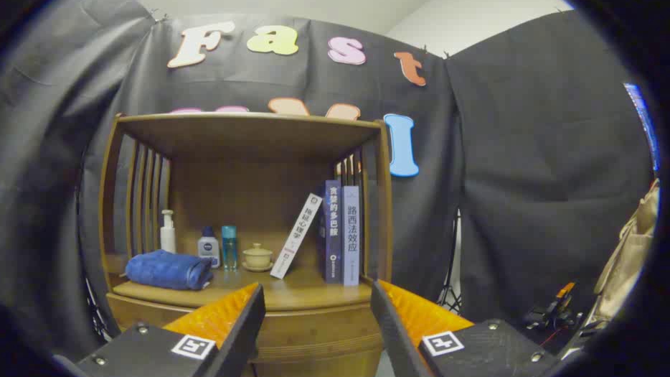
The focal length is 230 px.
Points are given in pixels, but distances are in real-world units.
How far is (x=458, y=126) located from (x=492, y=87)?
0.332m

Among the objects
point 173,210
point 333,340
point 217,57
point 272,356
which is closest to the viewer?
point 272,356

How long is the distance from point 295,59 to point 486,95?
0.952m

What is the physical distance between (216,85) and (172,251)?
26.43 inches

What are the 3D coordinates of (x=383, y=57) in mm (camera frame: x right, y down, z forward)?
(262, -777, 1027)

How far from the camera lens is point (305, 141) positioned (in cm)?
52.9

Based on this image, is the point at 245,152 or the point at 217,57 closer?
the point at 245,152

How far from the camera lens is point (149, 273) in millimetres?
320

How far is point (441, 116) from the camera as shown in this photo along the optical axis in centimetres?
103.8

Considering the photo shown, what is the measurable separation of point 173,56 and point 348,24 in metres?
1.824

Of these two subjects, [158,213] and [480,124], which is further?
[480,124]

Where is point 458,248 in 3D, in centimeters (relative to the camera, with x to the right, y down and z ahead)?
(61.5, 33.5, 101.8)

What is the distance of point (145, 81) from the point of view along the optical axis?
0.610 metres

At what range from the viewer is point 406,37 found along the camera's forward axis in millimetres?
1649

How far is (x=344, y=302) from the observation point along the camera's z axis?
37.6cm

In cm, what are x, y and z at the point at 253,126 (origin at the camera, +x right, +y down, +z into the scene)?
(-15.6, -13.8, 42.2)

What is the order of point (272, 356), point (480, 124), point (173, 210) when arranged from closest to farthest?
point (272, 356) → point (173, 210) → point (480, 124)

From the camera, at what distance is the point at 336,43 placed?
0.949 metres

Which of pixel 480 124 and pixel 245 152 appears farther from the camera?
pixel 480 124

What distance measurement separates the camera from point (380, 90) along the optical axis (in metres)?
0.962

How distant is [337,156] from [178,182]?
503 mm

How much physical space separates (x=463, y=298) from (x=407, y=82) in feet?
4.135

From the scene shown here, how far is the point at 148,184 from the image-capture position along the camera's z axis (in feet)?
1.483
